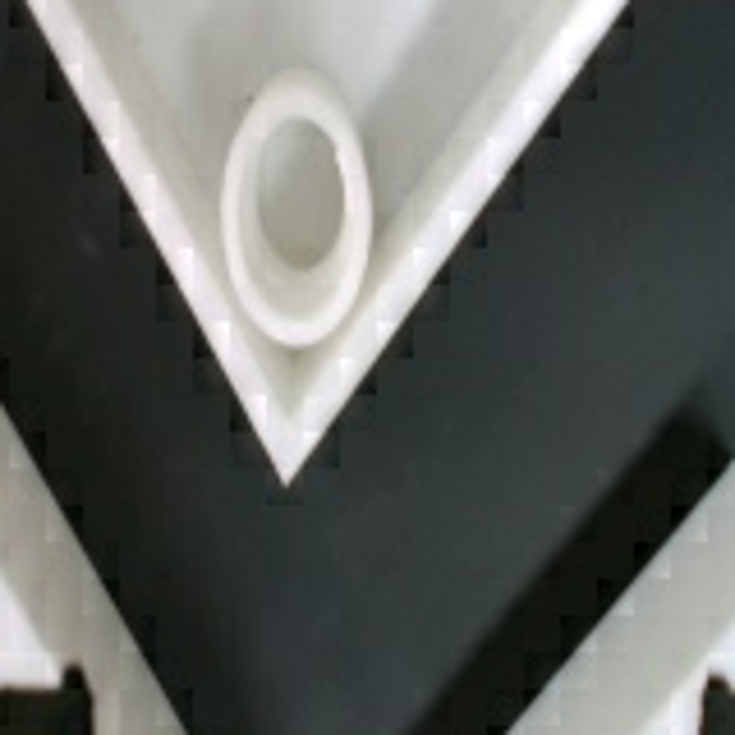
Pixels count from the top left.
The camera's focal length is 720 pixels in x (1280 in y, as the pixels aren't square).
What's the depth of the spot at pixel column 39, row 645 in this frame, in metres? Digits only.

0.171

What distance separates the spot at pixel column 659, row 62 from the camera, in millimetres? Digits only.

180

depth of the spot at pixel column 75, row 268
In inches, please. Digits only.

7.1

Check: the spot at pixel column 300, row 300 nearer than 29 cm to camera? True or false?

true

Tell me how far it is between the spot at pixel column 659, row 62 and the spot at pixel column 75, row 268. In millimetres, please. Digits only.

147

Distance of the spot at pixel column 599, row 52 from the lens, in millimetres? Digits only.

178

